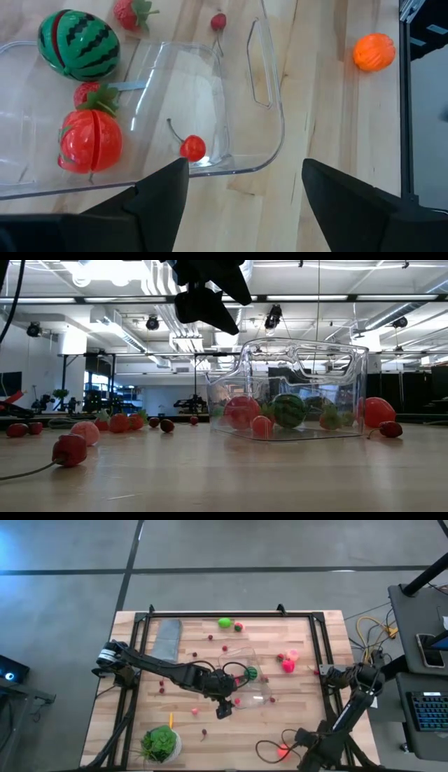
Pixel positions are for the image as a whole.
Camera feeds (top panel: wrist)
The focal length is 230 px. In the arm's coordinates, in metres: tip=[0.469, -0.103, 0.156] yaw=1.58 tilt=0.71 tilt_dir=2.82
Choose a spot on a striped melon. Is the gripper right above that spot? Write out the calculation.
Striped melon: at (78, 42)
Where the gripper would land: (201, 186)
Offset right in the picture ≈ -0.115 m
Offset up in the picture ≈ 0.107 m
Picture right, in the arm's axes = (cos(yaw), sin(yaw)) = (cos(1.58), sin(1.58)) = (-0.009, 1.000)
Picture up, in the arm's axes = (-sin(yaw), cos(yaw)) = (-1.000, -0.009)
Move = offset right × picture right + offset up × picture up = -0.115 × (-0.009, 1.000) + 0.107 × (-1.000, -0.009) = (-0.106, -0.116) m
New position = tip + move = (0.469, -0.103) + (-0.106, -0.116) = (0.363, -0.219) m
Distance to move = √((-0.106)² + (-0.116)²) = 0.157 m
Lined up (within 0.02 m)? 0.157 ≥ 0.02, so no
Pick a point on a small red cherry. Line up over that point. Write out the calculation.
Small red cherry: at (193, 148)
Where the gripper would land: (201, 186)
Offset right in the picture ≈ -0.014 m
Offset up in the picture ≈ 0.035 m
Picture right, in the arm's axes = (cos(yaw), sin(yaw)) = (cos(1.58), sin(1.58)) = (-0.009, 1.000)
Picture up, in the arm's axes = (-sin(yaw), cos(yaw)) = (-1.000, -0.009)
Move = offset right × picture right + offset up × picture up = -0.014 × (-0.009, 1.000) + 0.035 × (-1.000, -0.009) = (-0.035, -0.014) m
New position = tip + move = (0.469, -0.103) + (-0.035, -0.014) = (0.434, -0.117) m
Distance to move = √((-0.035)² + (-0.014)²) = 0.038 m
Lined up already (within 0.02 m)? 0.038 ≥ 0.02, so no
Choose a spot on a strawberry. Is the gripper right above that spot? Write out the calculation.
Strawberry: at (86, 92)
Where the gripper would land: (201, 186)
Offset right in the picture ≈ -0.111 m
Offset up in the picture ≈ 0.076 m
Picture right, in the arm's axes = (cos(yaw), sin(yaw)) = (cos(1.58), sin(1.58)) = (-0.009, 1.000)
Picture up, in the arm's axes = (-sin(yaw), cos(yaw)) = (-1.000, -0.009)
Move = offset right × picture right + offset up × picture up = -0.111 × (-0.009, 1.000) + 0.076 × (-1.000, -0.009) = (-0.075, -0.112) m
New position = tip + move = (0.469, -0.103) + (-0.075, -0.112) = (0.394, -0.215) m
Distance to move = √((-0.075)² + (-0.112)²) = 0.135 m
Lined up (within 0.02 m)? 0.135 ≥ 0.02, so no
